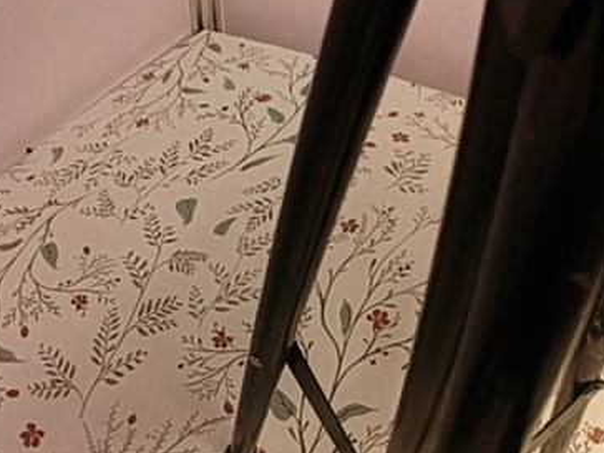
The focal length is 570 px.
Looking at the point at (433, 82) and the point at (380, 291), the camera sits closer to the point at (380, 291).
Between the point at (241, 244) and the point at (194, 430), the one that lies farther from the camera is the point at (241, 244).
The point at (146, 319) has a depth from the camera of 38 centimetres.
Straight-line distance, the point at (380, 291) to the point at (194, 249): 14 centimetres.
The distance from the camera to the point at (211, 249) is 43 centimetres.
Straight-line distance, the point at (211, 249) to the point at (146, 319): 8 centimetres.
